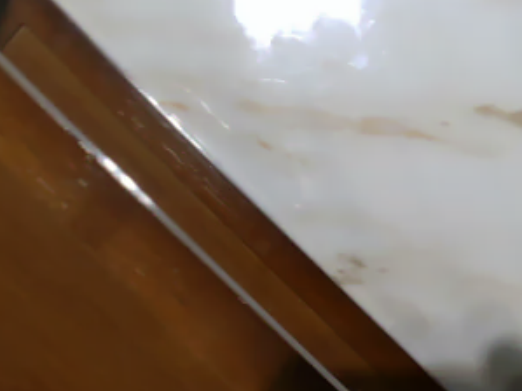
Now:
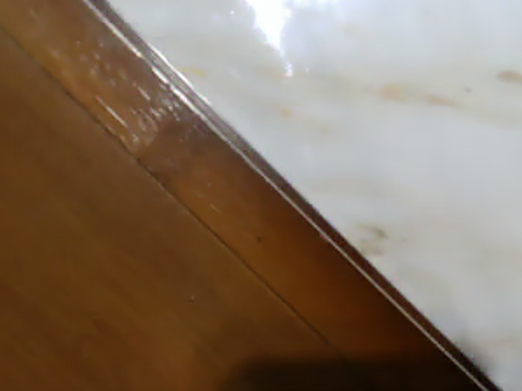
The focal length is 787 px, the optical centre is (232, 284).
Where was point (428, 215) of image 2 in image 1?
[407, 245]
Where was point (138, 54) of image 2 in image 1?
[67, 130]
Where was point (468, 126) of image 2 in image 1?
[446, 158]
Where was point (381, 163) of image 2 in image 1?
[360, 194]
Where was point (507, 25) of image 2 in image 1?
[484, 59]
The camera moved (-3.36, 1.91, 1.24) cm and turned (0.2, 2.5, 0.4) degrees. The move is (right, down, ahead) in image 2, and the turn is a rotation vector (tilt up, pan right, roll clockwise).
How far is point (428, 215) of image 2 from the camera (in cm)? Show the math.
In image 1: (407, 245)
Lens distortion: small
With the camera's turn undone = (407, 245) rotated by (-0.2, -2.5, -0.4) degrees = (371, 247)
Shift in x = 371 - 428 = -57 px
Pixels from centre = 371 - 232 = 139 px
Depth = (focal length * move right - pixels from centre * move ahead) / shift = (787 * (-3.36) - 139 * 1.24) / (-57) = (-2644.32 - 172.36) / (-57) = -2816.68 / (-57) = 49.4 cm
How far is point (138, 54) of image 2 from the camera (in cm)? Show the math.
In image 1: (67, 130)
Lens distortion: small
With the camera's turn undone = (67, 130) rotated by (-0.2, -2.5, -0.4) degrees = (30, 133)
Shift in x = 30 - 138 = -108 px
Pixels from centre = 30 - 232 = -202 px
Depth = (focal length * move right - pixels from centre * move ahead) / shift = (787 * (-3.36) - (-202) * 1.24) / (-108) = (-2644.32 - (-250.48)) / (-108) = -2393.84 / (-108) = 22.2 cm
